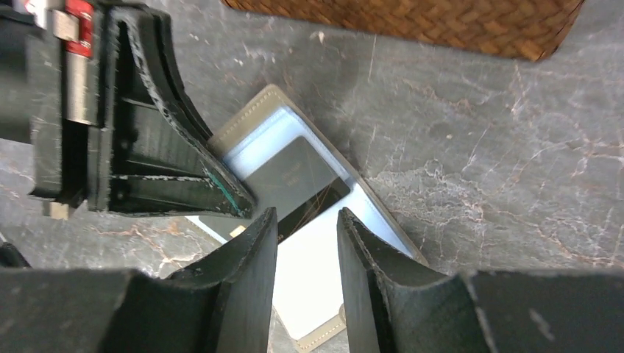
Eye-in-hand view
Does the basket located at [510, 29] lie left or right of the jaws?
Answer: Right.
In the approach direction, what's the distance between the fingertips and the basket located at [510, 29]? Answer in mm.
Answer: About 85mm.
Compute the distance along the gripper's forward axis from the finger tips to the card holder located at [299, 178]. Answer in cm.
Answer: About 4.2cm.
